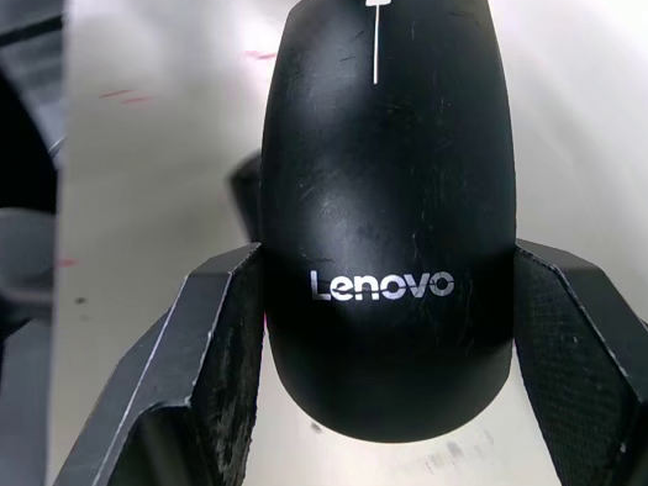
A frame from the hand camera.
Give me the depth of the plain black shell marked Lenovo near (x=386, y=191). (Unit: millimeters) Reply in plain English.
It's about 85 mm away.

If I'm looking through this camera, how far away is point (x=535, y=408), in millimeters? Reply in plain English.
Estimated at 82 mm.

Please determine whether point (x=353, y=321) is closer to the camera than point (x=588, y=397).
No.

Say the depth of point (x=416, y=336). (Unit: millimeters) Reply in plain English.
I'd say 82 mm.

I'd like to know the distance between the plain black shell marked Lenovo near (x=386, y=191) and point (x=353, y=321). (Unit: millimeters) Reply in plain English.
Approximately 23 mm.

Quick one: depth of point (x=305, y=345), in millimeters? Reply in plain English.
Depth: 88 mm.

